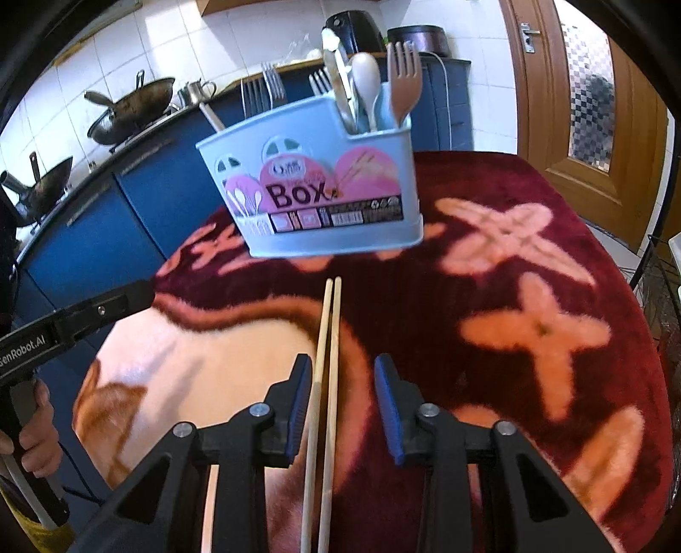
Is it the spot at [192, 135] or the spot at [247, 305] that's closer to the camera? spot at [247, 305]
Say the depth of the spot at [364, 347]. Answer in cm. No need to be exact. 16
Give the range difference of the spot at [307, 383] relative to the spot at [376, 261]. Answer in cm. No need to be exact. -11
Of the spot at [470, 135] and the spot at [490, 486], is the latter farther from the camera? No.
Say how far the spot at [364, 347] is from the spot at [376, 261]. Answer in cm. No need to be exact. 9
